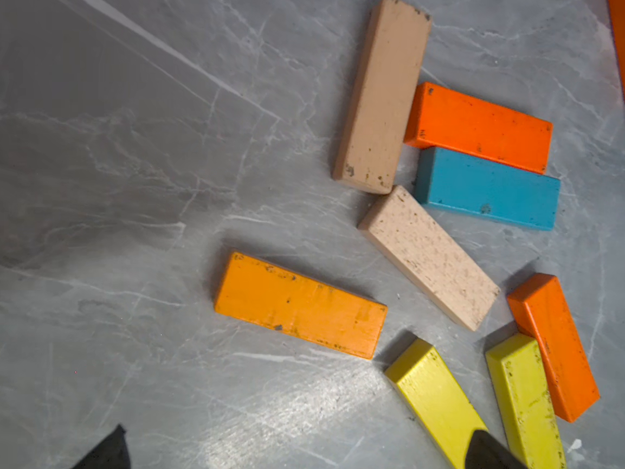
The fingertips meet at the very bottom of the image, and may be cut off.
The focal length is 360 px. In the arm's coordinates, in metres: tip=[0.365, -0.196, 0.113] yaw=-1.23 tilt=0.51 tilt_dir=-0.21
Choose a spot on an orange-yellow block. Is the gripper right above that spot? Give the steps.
Orange-yellow block: pixel (270, 297)
Where the gripper would land: (250, 343)
Offset right in the picture ≈ 0.008 m
Offset up in the picture ≈ 0.025 m
Picture right, in the arm's axes = (cos(yaw), sin(yaw)) = (cos(-1.23), sin(-1.23)) = (0.334, -0.942)
Picture up, in the arm's axes = (-sin(yaw), cos(yaw)) = (0.942, 0.334)
Move = offset right · picture right + offset up · picture up = 0.008 · (0.334, -0.942) + 0.025 · (0.942, 0.334) = (0.026, 0.001) m
New position = tip + move = (0.365, -0.196) + (0.026, 0.001) = (0.391, -0.195) m
Length of the move = √(0.026² + 0.001²) = 0.026 m
Lined up (within 0.02 m)? 0.026 ≥ 0.02, so no
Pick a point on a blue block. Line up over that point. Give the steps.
Blue block: pixel (465, 184)
Where the gripper would land: (250, 343)
Offset right in the picture ≈ 0.116 m
Offset up in the picture ≈ 0.077 m
Picture right, in the arm's axes = (cos(yaw), sin(yaw)) = (cos(-1.23), sin(-1.23)) = (0.334, -0.942)
Picture up, in the arm's axes = (-sin(yaw), cos(yaw)) = (0.942, 0.334)
Move = offset right · picture right + offset up · picture up = 0.116 · (0.334, -0.942) + 0.077 · (0.942, 0.334) = (0.111, -0.084) m
New position = tip + move = (0.365, -0.196) + (0.111, -0.084) = (0.476, -0.280) m
Length of the move = √(0.111² + (-0.084)²) = 0.139 m
Lined up to begin with (within 0.02 m)? 0.139 ≥ 0.02, so no
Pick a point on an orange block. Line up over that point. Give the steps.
Orange block: pixel (537, 303)
Where the gripper would land: (250, 343)
Offset right in the picture ≈ 0.171 m
Offset up in the picture ≈ 0.012 m
Picture right, in the arm's axes = (cos(yaw), sin(yaw)) = (cos(-1.23), sin(-1.23)) = (0.334, -0.942)
Picture up, in the arm's axes = (-sin(yaw), cos(yaw)) = (0.942, 0.334)
Move = offset right · picture right + offset up · picture up = 0.171 · (0.334, -0.942) + 0.012 · (0.942, 0.334) = (0.068, -0.157) m
New position = tip + move = (0.365, -0.196) + (0.068, -0.157) = (0.433, -0.353) m
Length of the move = √(0.068² + (-0.157)²) = 0.171 m
Lined up to begin with (within 0.02 m)? 0.171 ≥ 0.02, so no
